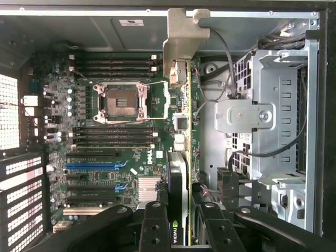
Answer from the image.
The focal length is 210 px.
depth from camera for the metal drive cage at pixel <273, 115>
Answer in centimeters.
30.8 centimeters

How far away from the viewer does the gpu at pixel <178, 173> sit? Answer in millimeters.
137 millimeters

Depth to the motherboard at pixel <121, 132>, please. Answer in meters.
0.377 meters

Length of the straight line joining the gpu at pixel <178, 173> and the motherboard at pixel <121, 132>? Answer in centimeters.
25.9 centimeters

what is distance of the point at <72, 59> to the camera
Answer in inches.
14.1 inches

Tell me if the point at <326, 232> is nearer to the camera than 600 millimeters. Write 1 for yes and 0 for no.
1

